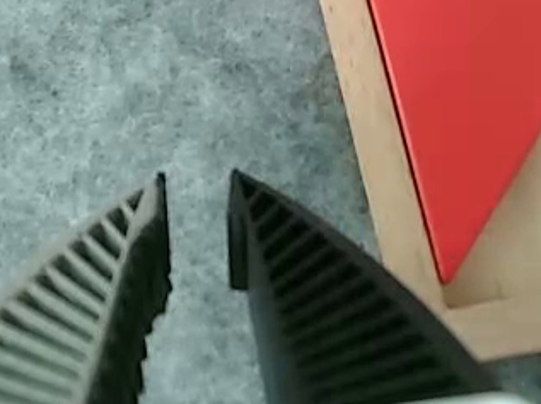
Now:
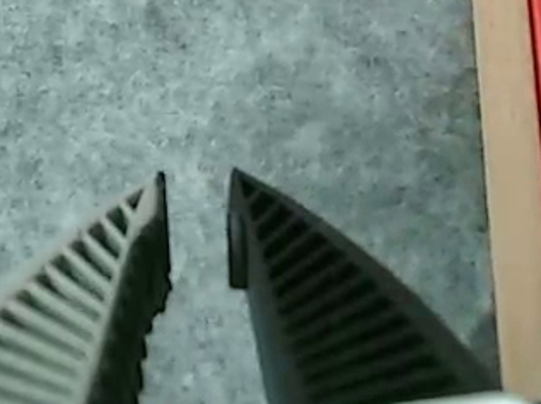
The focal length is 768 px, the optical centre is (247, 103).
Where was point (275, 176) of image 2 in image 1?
hidden
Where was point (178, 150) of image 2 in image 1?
[66, 196]
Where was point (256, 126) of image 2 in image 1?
[137, 157]
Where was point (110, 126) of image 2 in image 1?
out of view
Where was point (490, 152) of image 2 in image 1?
[354, 133]
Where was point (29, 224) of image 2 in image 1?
out of view
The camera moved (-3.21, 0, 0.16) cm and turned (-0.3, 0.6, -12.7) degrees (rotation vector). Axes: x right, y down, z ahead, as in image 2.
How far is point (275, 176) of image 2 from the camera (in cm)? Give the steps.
Same point in image 1: hidden, so can't triangulate
Depth by eye ≈ 17.4 cm
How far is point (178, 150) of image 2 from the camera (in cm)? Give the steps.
Same point in image 1: (66, 196)
Lens distortion: small
Without the rotation = (66, 196) rotated by (0.3, -0.6, 12.7) degrees = (42, 149)
Shift in x = 42 - 178 = -136 px
Pixels from centre = 42 - 247 = -205 px
Depth = (focal length × move right - pixels from centre × move ahead) / shift = (768 × (-3.21) - (-205) × 0.16) / (-136) = (-2465.28 - (-32.8)) / (-136) = -2432.48 / (-136) = 17.9 cm
